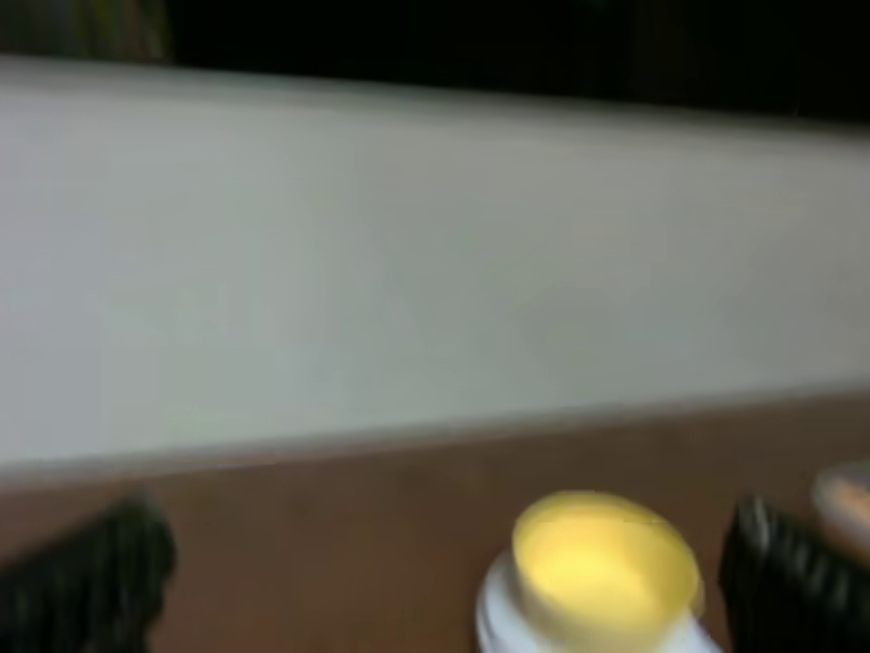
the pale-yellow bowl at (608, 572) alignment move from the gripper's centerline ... right 111mm and down 271mm
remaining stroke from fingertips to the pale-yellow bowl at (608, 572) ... 230mm
